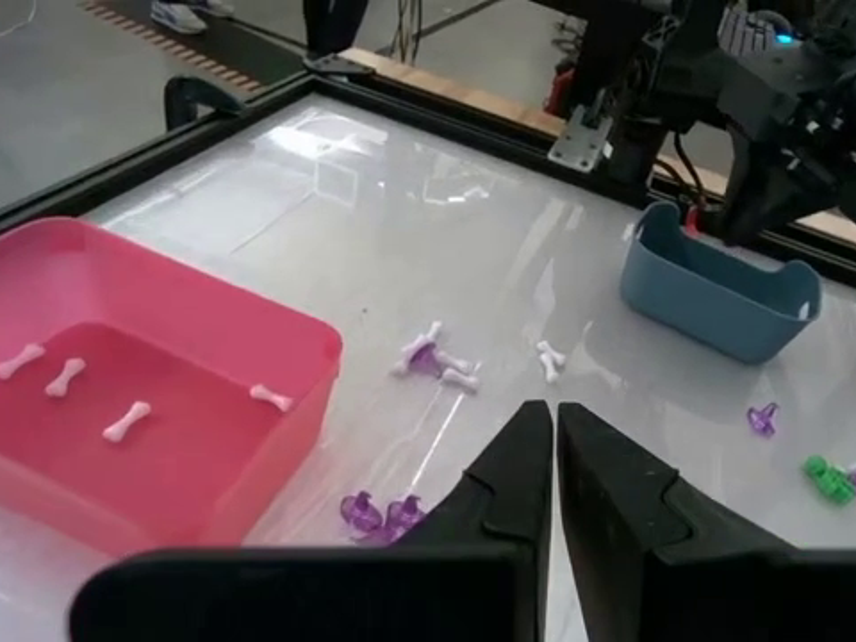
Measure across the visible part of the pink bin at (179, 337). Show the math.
Physical span ≈ 13.8 cm
Edge pixels: (51, 524), (162, 258)
Apparent span = √((162 − 51)² + (524 − 258)²) = 288 px
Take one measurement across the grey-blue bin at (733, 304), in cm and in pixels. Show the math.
Physical span ≈ 14.3 cm
Edge pixels: (630, 247), (805, 327)
Apparent span = √((805 − 630)² + (327 − 247)²) = 192 px
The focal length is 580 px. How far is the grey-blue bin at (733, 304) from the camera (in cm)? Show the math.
Depth = focal length × physical span / apparent span = 580 × 14.3 / 192 = 43.2 cm
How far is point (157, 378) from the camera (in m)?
0.326
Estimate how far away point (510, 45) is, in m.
3.620
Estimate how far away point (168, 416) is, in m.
0.311
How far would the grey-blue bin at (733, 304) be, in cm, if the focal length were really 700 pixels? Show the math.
Depth = focal length × physical span / apparent span = 700 × 14.3 / 192 = 52.1 cm
